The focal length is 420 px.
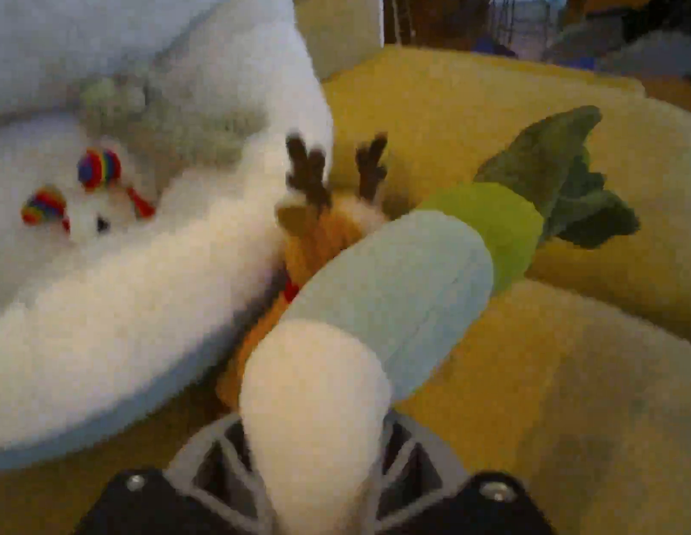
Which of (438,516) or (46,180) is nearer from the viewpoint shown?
(438,516)

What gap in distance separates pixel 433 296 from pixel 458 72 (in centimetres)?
76.8

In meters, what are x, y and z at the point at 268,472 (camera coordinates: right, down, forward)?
(-0.016, 0.044, 0.084)

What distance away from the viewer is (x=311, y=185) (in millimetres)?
225

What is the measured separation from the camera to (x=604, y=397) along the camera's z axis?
0.265 meters

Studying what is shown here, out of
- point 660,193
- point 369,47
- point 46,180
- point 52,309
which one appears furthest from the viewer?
point 369,47

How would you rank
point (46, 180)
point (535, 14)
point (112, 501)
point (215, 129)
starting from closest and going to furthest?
point (112, 501) → point (215, 129) → point (46, 180) → point (535, 14)

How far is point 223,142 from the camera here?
298mm

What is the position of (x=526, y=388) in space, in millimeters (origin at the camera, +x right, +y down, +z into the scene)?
(122, 80, 272)

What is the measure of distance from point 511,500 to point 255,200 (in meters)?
0.237

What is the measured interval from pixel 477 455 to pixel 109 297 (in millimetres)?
226

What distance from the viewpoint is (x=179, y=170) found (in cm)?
30.5

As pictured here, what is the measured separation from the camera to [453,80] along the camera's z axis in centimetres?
73.0

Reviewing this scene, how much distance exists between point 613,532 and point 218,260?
0.269 m

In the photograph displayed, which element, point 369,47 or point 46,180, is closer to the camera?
point 46,180

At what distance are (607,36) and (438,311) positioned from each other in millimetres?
342

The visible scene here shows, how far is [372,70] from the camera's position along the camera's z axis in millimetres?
798

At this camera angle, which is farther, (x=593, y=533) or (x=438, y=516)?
(x=593, y=533)

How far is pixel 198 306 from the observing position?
0.228 meters

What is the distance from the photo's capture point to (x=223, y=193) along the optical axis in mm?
276

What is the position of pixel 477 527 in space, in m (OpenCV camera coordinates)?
(0.024, 0.045, 0.068)

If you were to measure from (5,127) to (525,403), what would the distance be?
1.538 ft

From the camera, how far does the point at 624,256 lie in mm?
396
